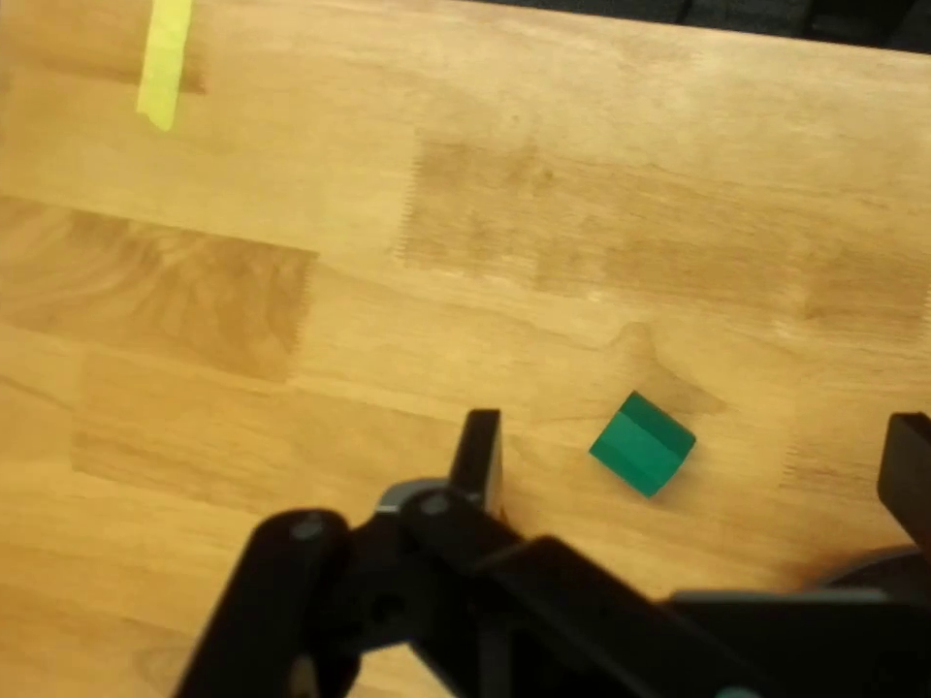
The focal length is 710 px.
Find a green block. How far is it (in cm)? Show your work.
Position in the image: (642, 444)
Opposite edges: (609, 420), (676, 471)
Size in the image = √((676 - 609)² + (471 - 420)²) = 84 px
Real size ≈ 3.9 cm
Distance = focal length × real size / size in the image = 710 × 3.9 / 84 = 33.0 cm
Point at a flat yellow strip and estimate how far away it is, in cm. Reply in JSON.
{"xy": [164, 63], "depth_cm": 41.0}
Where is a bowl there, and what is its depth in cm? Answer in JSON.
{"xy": [867, 571], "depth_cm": 34.2}
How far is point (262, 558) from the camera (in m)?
0.100
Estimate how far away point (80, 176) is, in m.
0.419
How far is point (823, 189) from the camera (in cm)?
35.5
